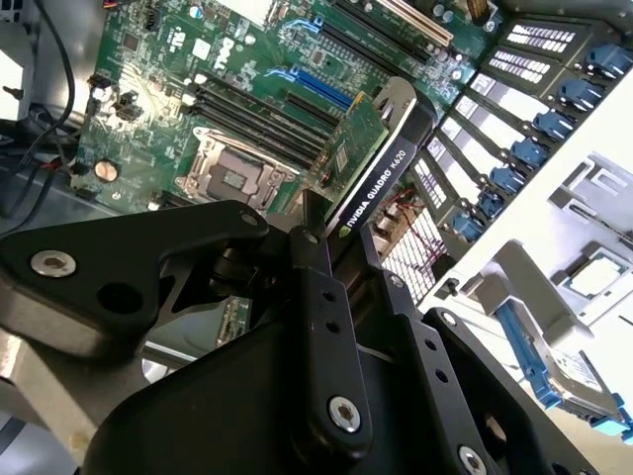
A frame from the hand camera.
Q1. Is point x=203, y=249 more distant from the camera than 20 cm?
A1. No.

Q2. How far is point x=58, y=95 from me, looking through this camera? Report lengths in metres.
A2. Approximately 0.355 m.

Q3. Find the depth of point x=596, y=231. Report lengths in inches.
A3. Approximately 16.9 in.

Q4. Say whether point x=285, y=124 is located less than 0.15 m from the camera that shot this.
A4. No.

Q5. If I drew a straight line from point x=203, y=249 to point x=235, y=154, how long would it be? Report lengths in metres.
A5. Approximately 0.291 m.

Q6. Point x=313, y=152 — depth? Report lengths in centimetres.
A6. Approximately 36.6 cm.

